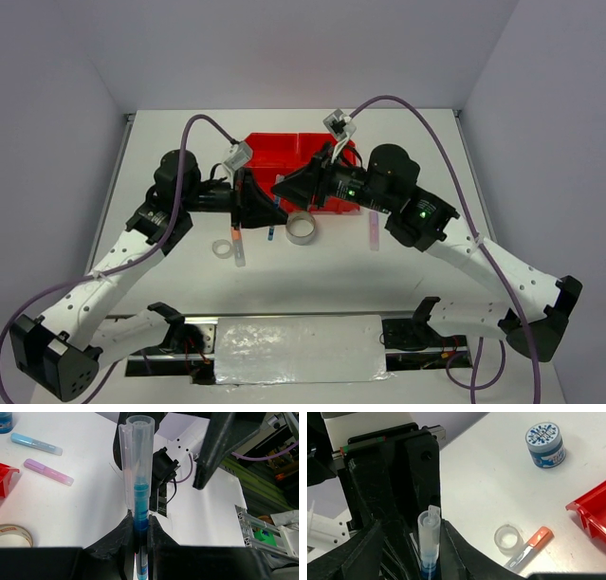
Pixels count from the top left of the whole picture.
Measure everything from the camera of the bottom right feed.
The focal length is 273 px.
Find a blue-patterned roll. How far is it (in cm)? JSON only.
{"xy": [545, 445], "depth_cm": 51.2}
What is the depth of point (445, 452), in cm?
75.8
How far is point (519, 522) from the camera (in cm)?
53.1
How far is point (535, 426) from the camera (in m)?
0.548
